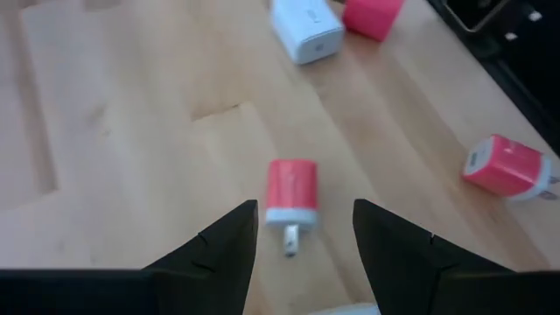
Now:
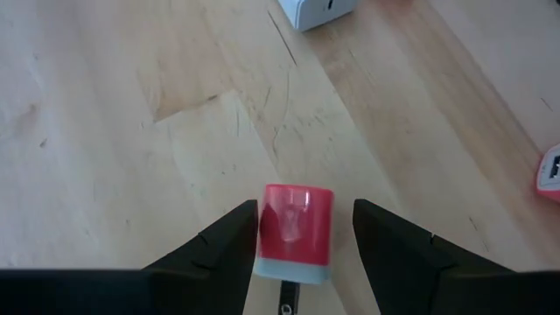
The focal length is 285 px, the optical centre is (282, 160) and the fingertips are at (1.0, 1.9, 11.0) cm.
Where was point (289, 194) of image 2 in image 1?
[289, 165]
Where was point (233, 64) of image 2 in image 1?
[250, 84]
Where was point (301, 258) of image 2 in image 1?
[299, 205]
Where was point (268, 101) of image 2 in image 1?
[274, 111]
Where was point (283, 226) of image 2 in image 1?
[286, 185]
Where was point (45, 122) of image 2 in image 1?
[108, 117]
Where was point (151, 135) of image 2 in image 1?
[189, 130]
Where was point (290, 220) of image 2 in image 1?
[290, 181]
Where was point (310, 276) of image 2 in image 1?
[305, 218]
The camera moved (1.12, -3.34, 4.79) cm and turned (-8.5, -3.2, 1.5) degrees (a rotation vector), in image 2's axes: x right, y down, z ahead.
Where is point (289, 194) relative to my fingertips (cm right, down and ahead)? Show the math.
In image 1: (289, 165)
Lens distortion: small
With the camera's turn undone = (289, 165) rotated by (8.5, 3.2, -1.5) degrees = (305, 122)
Parallax in y = 122 - 194 = -72 px
Pixels from centre = 122 - 160 = -38 px
Depth = (focal length × move down - pixels from centre × move ahead) / parallax = (285 × (-3.34) - (-38) × 4.79) / (-72) = (-951.9 - (-182.02)) / (-72) = -769.88 / (-72) = 10.7 cm
Right of the camera = (x - centre x) × depth / focal length = (289 - 282) × 10.7 / 285 = 0.3 cm
Down from the camera = (y - centre y) × depth / focal length = (194 - 160) × 10.7 / 285 = 1.3 cm
Offset = (right, down, depth) - fingertips = (0.3, 1.3, 10.7) - (1.0, 1.9, 11.0) = (-0.7, -0.6, -0.3) cm
Would the fingertips close on that exact spot? yes
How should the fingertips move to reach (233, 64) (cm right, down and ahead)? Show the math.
In image 1: (250, 84)
Lens distortion: small
With the camera's turn undone = (250, 84) rotated by (8.5, 3.2, -1.5) degrees = (262, 38)
Parallax in x = 262 - 233 = 29 px
Pixels from centre = 262 - 282 = -20 px
Depth = (focal length × move right - pixels from centre × move ahead) / parallax = (285 × 1.12 - (-20) × 4.79) / 29 = (319.2 - (-95.8)) / 29 = 415 / 29 = 14.3 cm
Right of the camera = (x - centre x) × depth / focal length = (233 - 282) × 14.3 / 285 = -2.5 cm
Down from the camera = (y - centre y) × depth / focal length = (64 - 160) × 14.3 / 285 = -4.8 cm
Offset = (right, down, depth) - fingertips = (-2.5, -4.8, 14.3) - (1.0, 1.9, 11.0) = (-3.5, -6.7, 3.3) cm
Would the fingertips close on that exact spot? no
